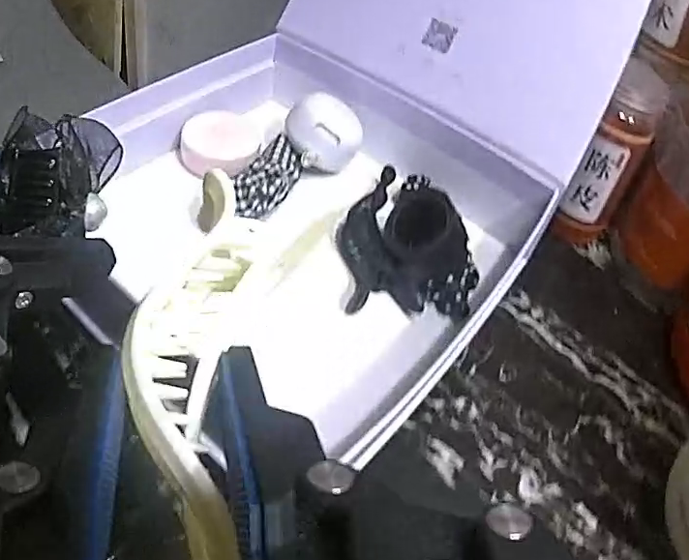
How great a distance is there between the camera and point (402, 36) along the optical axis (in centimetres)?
35.6

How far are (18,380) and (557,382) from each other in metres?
0.279

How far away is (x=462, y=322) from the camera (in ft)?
1.059

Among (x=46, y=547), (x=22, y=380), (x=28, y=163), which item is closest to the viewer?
(x=46, y=547)

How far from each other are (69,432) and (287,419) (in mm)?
37

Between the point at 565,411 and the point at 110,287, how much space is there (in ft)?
0.788

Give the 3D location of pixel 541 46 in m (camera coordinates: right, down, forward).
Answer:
(0.125, -0.131, 0.324)

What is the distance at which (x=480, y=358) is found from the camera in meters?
0.316

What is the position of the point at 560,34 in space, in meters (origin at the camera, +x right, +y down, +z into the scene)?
(0.138, -0.137, 0.319)

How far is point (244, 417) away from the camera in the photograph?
3.90 inches

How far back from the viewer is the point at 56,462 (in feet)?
0.259

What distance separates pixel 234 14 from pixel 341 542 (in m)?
0.768

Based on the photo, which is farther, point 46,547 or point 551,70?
point 551,70

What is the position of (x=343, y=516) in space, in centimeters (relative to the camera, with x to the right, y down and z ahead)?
(0.1, 3.3, 7.8)

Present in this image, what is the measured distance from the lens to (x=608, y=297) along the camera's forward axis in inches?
14.50

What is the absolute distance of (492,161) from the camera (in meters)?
0.346

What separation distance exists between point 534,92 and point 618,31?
67 millimetres

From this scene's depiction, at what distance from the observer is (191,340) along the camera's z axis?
0.119 meters

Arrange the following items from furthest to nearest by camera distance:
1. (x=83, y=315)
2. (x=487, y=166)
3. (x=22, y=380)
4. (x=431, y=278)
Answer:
(x=487, y=166)
(x=431, y=278)
(x=83, y=315)
(x=22, y=380)

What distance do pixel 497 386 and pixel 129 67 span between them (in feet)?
2.826

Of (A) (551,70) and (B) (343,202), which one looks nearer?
(A) (551,70)

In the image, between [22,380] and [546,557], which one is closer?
[546,557]

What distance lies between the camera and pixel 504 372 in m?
0.313
